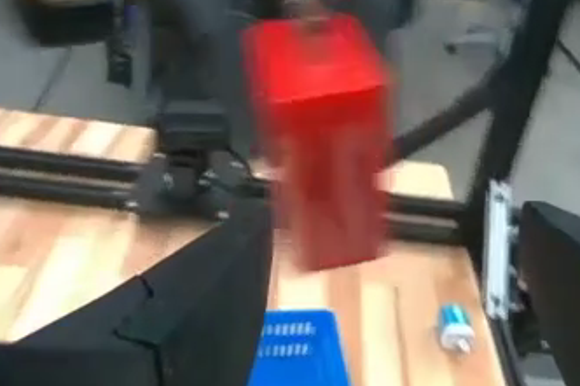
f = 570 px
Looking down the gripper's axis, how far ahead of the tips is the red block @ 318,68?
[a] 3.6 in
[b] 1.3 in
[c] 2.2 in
b
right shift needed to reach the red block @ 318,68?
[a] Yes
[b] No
b
